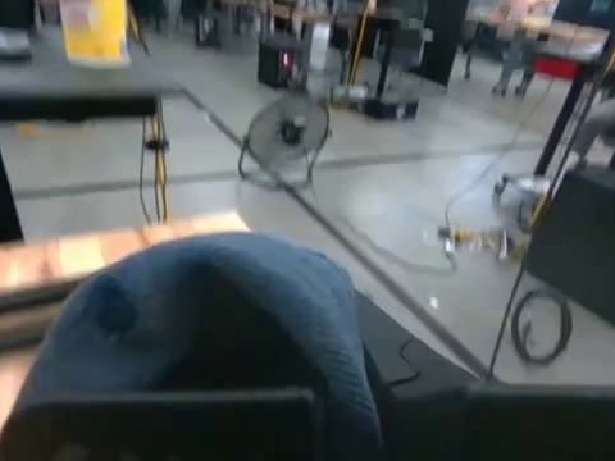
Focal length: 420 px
What is the distance between the camera and the spot at (196,104)?
Answer:
13.5 ft
What is the distance between the camera and the spot at (381,365)?
Answer:
0.2 ft
What is the distance between the camera and the spot at (150,196)?
Answer:
7.9 ft
What is the distance between the camera and the spot at (374,226)?
Answer:
8.1 ft
What is the distance between the camera and the spot at (121,155)?
Answer:
9.3 ft
What is the distance between the camera and the spot at (153,204)?
Answer:
7.7 ft
